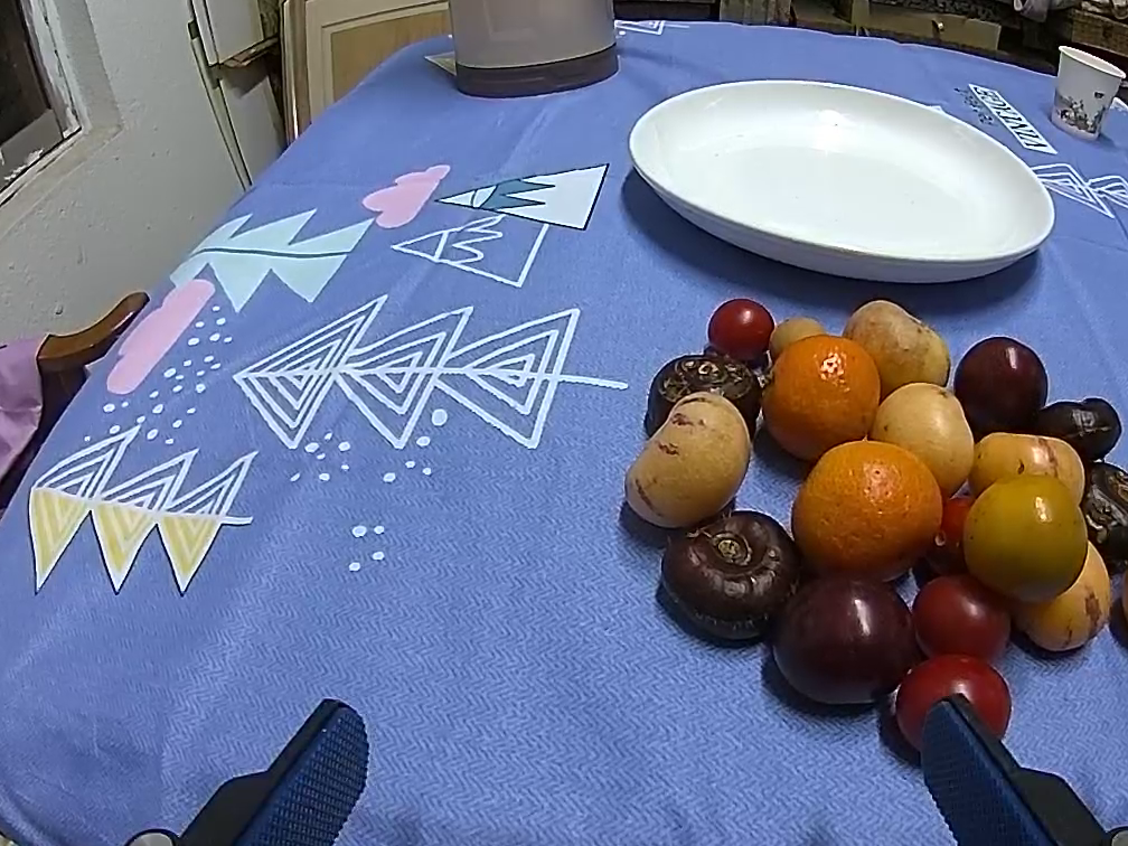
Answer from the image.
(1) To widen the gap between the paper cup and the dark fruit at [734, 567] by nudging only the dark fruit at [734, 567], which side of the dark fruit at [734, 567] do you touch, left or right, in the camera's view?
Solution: right
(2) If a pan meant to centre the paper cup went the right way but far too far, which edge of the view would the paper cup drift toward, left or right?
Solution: left
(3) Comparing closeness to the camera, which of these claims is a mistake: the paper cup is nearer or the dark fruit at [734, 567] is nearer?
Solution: the paper cup is nearer
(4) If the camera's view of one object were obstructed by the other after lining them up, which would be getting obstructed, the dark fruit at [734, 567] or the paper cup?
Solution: the paper cup
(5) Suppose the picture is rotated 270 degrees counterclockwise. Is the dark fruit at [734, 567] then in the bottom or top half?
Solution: bottom
